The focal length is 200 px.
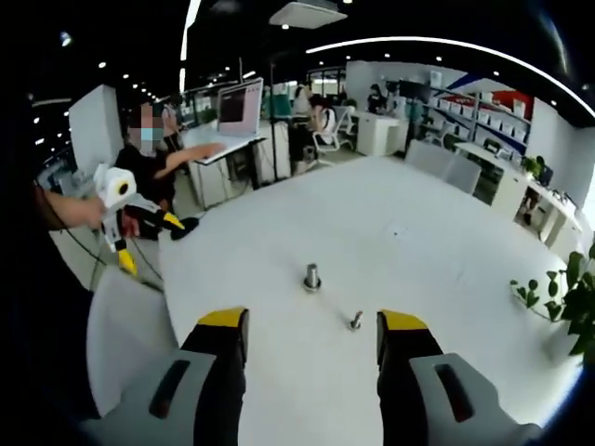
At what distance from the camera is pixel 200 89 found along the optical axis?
2968 mm

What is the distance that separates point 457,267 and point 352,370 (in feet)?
1.229

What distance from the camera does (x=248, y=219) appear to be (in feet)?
1.924

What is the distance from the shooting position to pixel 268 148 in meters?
2.115

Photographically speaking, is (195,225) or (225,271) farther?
(195,225)

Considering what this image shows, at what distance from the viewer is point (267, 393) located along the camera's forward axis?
0.219 m

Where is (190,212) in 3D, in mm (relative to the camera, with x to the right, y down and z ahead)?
(-1392, -183, 2097)

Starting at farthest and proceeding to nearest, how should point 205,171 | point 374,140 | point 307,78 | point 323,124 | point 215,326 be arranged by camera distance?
point 307,78 → point 374,140 → point 323,124 → point 205,171 → point 215,326

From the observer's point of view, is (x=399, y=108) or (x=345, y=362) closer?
(x=345, y=362)

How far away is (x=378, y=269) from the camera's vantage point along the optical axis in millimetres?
414

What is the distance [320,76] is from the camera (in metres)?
3.779

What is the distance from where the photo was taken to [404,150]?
3854mm

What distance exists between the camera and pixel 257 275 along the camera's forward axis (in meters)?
0.416

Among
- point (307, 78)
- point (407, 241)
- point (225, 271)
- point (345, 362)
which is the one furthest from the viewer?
point (307, 78)

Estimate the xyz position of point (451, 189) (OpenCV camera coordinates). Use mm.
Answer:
(713, -187, 755)

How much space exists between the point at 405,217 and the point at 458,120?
15.840 feet

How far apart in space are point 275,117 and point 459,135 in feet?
14.003

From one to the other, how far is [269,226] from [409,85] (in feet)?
15.093

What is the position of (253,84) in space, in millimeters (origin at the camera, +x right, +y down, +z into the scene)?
(-222, -616, 662)

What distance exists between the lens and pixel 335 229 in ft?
1.766

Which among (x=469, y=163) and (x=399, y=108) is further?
(x=399, y=108)

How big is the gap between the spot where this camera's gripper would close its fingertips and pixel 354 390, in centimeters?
22.2

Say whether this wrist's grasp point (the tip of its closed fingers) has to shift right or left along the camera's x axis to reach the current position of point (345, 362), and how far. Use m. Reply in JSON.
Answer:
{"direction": "right", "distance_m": 0.061}

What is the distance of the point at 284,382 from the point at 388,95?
195.12 inches

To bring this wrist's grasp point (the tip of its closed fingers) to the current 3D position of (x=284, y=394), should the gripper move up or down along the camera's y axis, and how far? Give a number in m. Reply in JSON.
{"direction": "down", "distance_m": 0.193}

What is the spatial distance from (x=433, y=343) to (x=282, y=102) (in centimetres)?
229.7

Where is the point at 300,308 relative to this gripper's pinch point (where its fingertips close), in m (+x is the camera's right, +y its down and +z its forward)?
(-0.012, 0.092, 0.223)
